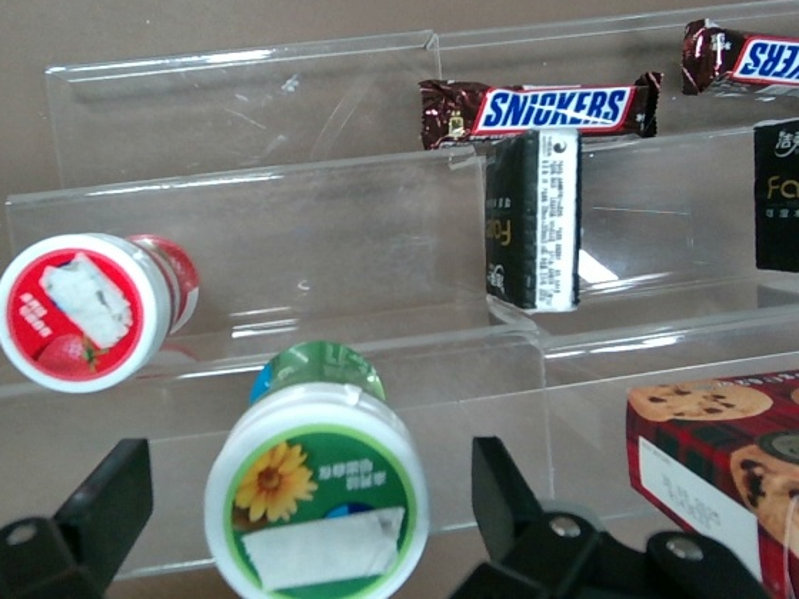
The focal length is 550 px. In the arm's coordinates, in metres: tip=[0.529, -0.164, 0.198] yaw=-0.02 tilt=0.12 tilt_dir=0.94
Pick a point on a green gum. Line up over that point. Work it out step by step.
Green gum: at (315, 506)
Spot straight below the gripper: (313, 445)
Gap right in the image: about 0.000 m
Gap up in the image: about -0.004 m
Image right, in the arm's axes = (cos(yaw), sin(yaw)) = (cos(-0.02), sin(-0.02)) = (1.000, -0.020)
Image up, in the arm's axes = (-sin(yaw), cos(yaw)) = (0.020, 1.000)
Move = gap right * image right + gap up * image up = 0.000 * (1.000, -0.020) + (-0.004) * (0.020, 1.000) = (0.000, -0.004) m
Goal = tip + move = (0.529, -0.164) + (0.000, -0.004) = (0.529, -0.168) m
Distance to move = sqrt(0.000^2 + (-0.004)^2) = 0.004 m
Lined up before the move (within 0.02 m)? 0.004 < 0.02, so yes
